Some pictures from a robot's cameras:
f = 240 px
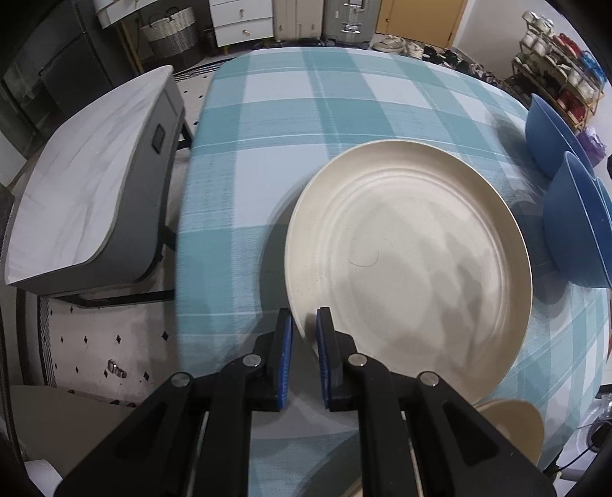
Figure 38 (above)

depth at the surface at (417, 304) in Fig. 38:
14.2 cm.
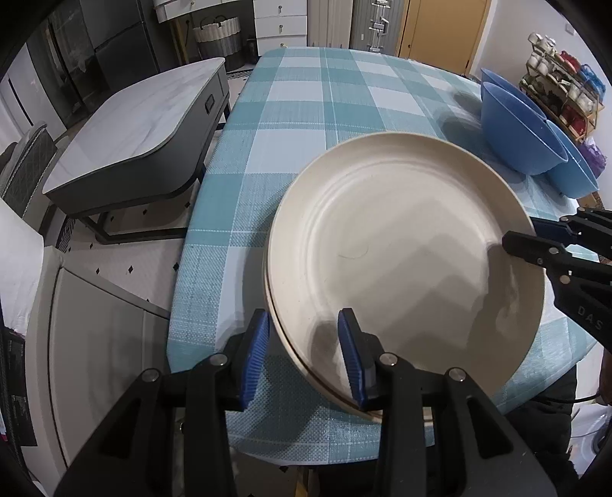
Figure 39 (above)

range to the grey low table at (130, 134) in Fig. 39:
39.5 cm.
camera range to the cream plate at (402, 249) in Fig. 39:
14.6 cm.
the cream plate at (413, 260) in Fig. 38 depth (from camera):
15.2 cm.
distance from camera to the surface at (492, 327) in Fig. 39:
11.4 cm.
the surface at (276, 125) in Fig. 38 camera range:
19.3 cm.
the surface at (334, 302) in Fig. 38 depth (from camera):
13.7 cm.
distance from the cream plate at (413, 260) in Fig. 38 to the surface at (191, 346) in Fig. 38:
16.0 cm.
